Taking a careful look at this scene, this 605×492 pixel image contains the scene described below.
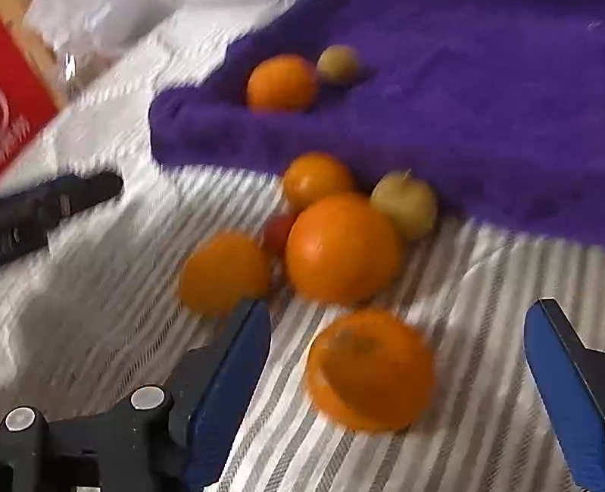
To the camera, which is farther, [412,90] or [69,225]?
[69,225]

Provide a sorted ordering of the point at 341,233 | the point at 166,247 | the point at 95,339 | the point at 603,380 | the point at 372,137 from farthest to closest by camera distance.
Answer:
the point at 166,247, the point at 95,339, the point at 372,137, the point at 341,233, the point at 603,380

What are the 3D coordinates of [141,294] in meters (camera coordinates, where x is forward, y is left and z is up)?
(0.221, 0.080, -0.025)

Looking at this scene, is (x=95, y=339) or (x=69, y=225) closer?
(x=95, y=339)

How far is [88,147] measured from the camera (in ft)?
1.113

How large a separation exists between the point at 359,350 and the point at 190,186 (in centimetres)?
16.4

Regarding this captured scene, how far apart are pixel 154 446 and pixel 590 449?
2.97 inches

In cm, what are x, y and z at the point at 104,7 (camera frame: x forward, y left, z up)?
(53.5, 28.5, 30.3)

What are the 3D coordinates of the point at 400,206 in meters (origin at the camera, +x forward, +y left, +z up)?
(0.179, -0.038, 0.015)

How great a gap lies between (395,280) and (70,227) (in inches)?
8.31

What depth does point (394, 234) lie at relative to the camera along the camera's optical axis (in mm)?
167

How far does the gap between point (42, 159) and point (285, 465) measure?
335 millimetres

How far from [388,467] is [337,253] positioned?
73mm

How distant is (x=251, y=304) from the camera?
11.1 cm

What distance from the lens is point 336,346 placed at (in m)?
0.138

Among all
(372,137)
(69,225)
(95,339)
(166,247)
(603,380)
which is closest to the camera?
(603,380)

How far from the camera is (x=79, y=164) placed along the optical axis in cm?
32.6

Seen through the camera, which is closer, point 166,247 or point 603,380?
point 603,380

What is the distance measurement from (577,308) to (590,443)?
9.6 cm

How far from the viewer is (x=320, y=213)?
6.45 inches

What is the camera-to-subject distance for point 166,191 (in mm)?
267

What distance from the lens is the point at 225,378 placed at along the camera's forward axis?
0.296 ft

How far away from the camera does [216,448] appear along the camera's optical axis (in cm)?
8.3
